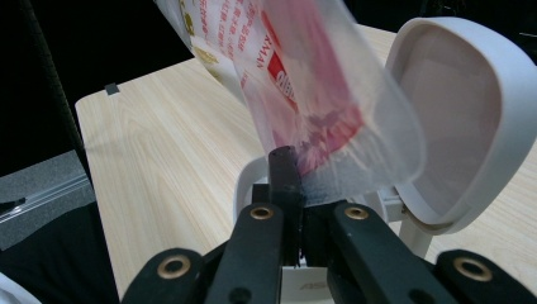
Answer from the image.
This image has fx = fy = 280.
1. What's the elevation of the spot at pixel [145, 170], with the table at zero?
0.0cm
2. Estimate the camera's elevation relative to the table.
21.6cm
